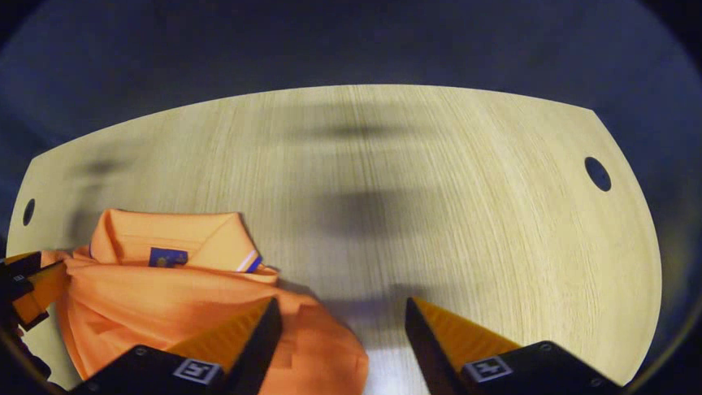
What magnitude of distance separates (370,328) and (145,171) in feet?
0.858

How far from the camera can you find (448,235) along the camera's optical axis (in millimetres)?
179

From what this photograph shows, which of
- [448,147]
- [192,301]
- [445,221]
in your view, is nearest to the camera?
[192,301]

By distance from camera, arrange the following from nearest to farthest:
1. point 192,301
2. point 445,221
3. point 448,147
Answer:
1. point 192,301
2. point 445,221
3. point 448,147

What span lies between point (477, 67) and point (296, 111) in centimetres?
20.3

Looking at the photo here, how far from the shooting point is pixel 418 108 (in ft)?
0.804

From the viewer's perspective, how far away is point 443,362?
80 mm

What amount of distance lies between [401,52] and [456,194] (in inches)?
6.24

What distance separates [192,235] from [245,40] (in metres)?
0.192

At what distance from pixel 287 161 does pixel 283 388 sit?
19.7cm

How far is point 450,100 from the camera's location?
0.253 metres

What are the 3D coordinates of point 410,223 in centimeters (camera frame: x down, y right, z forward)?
(2.2, 4.3, 18.5)

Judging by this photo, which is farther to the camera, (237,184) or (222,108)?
(222,108)

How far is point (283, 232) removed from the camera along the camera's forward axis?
7.10 inches

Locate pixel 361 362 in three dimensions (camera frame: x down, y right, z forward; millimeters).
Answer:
(118, 8, 135)

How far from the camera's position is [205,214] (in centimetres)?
17.7

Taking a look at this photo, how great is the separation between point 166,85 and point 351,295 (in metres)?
0.290

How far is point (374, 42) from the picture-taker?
7.81 inches

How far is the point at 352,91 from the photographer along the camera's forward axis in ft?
0.844

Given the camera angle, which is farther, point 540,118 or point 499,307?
point 540,118

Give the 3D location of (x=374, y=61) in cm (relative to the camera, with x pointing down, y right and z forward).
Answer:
(-15.1, 2.4, 22.4)

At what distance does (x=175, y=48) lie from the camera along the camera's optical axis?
16.0cm

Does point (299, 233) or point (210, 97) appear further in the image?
point (210, 97)
